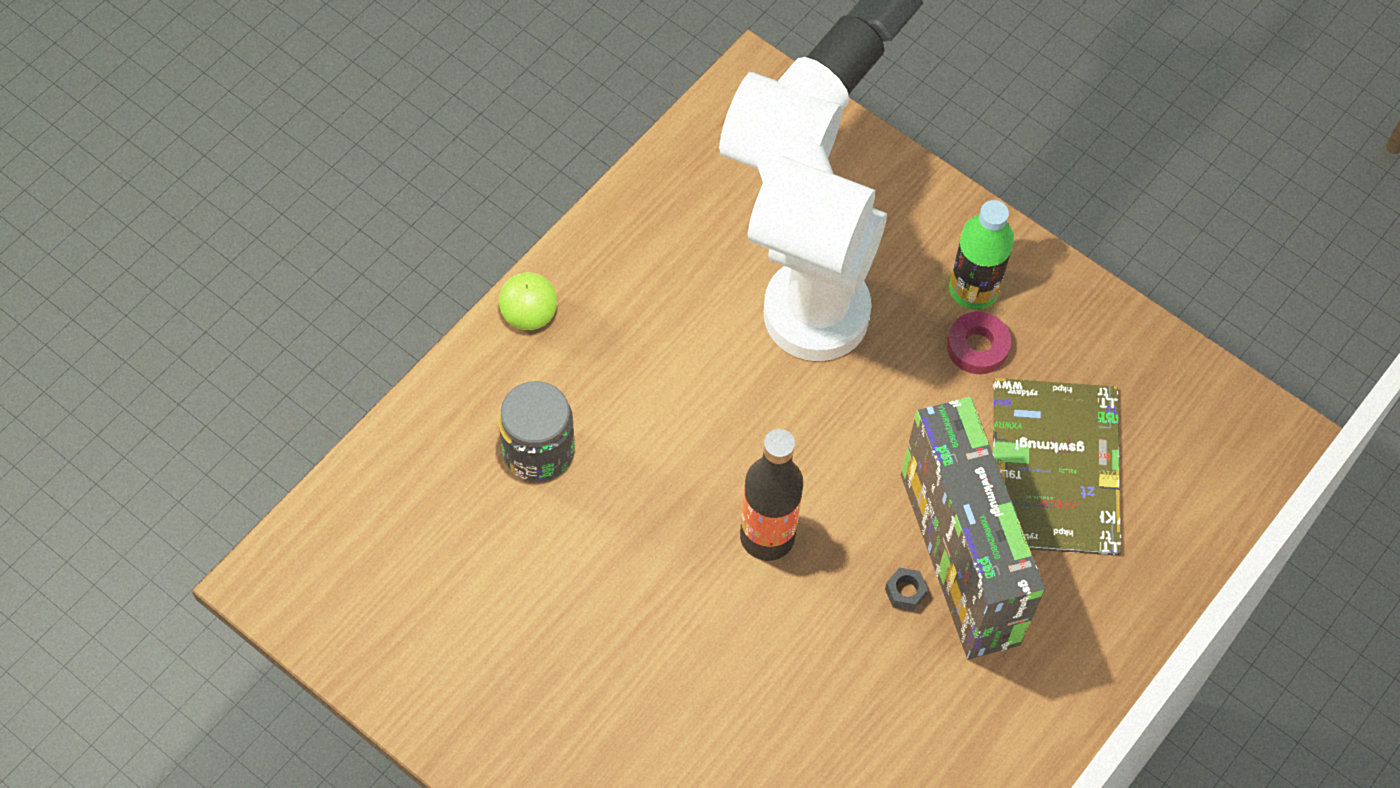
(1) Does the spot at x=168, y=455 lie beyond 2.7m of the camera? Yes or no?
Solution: Yes.
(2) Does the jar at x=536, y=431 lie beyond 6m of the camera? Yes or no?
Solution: No.
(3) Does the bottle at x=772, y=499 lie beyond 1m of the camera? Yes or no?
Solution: Yes.
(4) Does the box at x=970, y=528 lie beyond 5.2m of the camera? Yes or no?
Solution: No.
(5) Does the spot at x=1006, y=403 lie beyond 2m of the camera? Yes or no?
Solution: Yes.
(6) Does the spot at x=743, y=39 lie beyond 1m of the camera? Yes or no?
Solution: Yes.
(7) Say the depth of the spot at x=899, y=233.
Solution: Around 2.55m.
